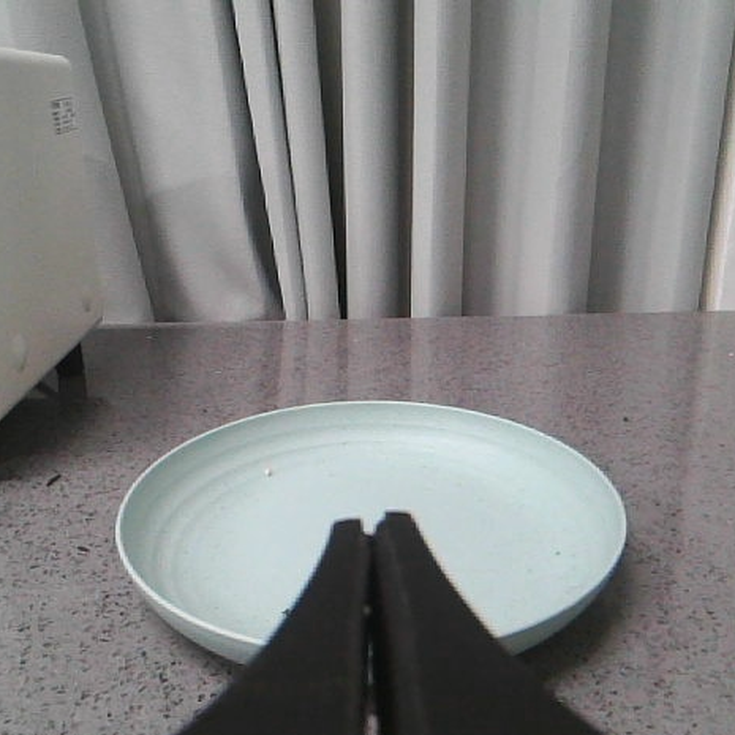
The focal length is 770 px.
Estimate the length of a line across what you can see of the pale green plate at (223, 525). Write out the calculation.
True size ≈ 19.2 cm
Edge pixels: (116, 538), (624, 520)
Apparent size = √((624 − 116)² + (538 − 520)²) = 508 px
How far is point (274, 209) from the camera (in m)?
0.656
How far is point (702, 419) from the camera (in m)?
0.458
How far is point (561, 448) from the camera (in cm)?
35.5
